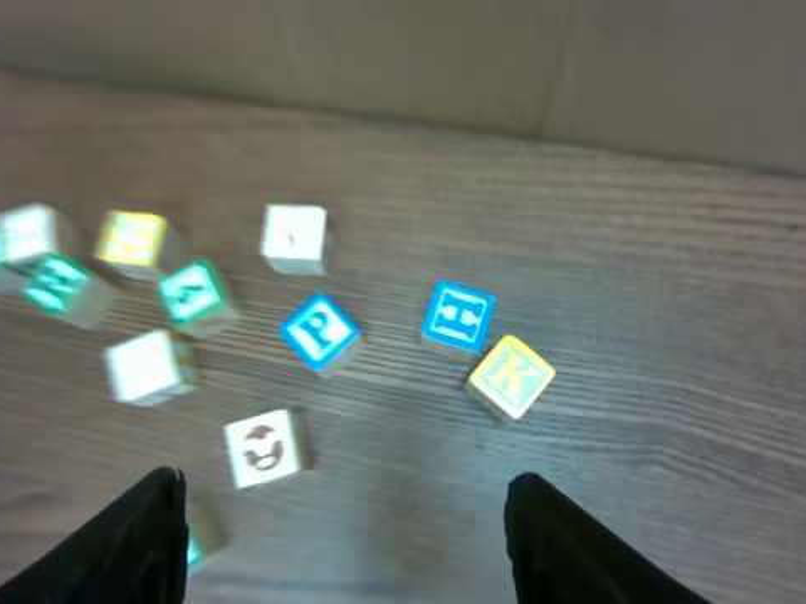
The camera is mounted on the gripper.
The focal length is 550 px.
> Horizontally in the camera view, the space between the yellow cube at column 511, row 376 and the green-edged cube at column 193, row 291 lies on which side of the yellow cube at column 511, row 376, right or left?
left
> If a divider were set up midway between the green-edged cube at column 193, row 291 and the yellow cube at column 511, row 376, which compartment would the yellow cube at column 511, row 376 end up in, from the camera's view: right or left?
right
